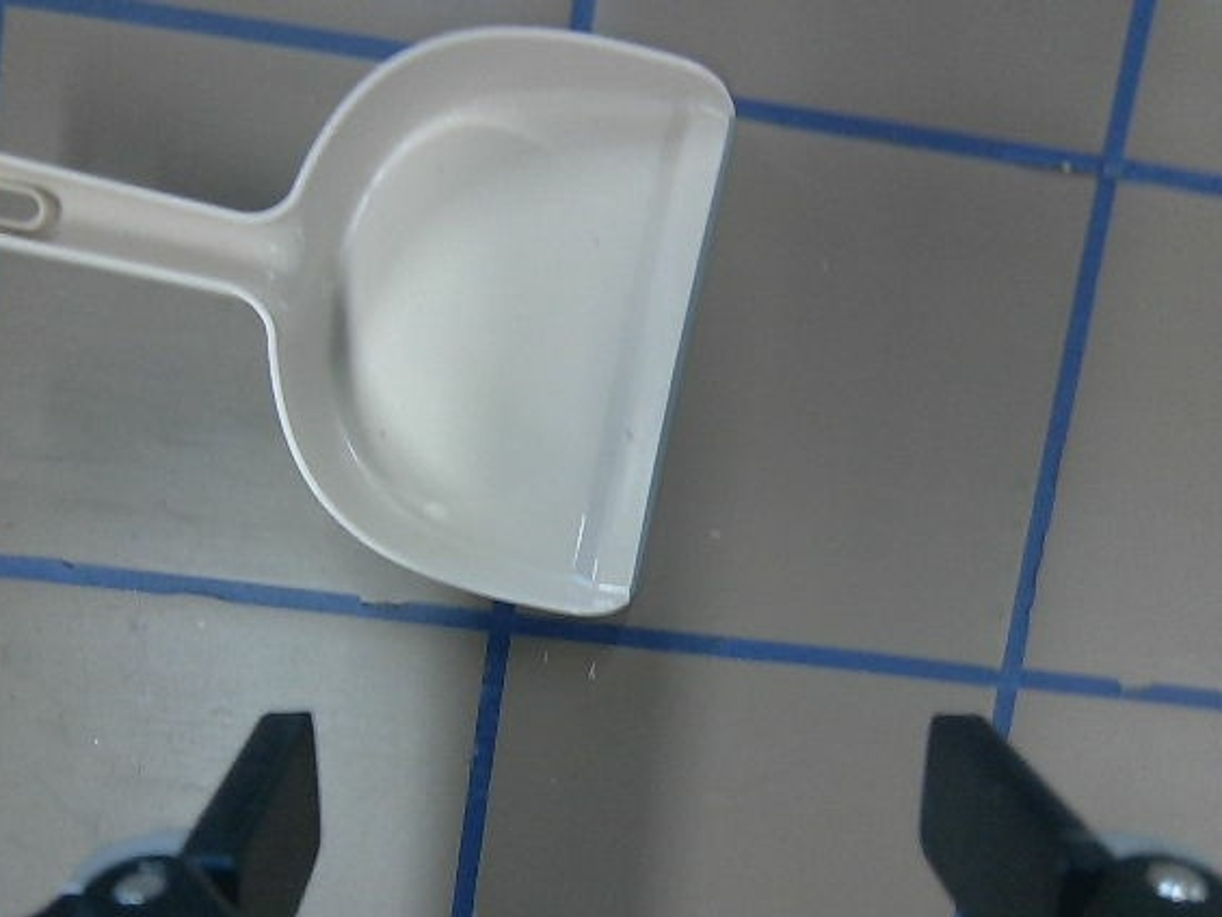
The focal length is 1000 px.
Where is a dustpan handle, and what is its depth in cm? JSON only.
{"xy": [57, 215], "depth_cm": 37.4}
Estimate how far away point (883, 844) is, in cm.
46.3
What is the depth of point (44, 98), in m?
0.42
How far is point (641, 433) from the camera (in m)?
0.44
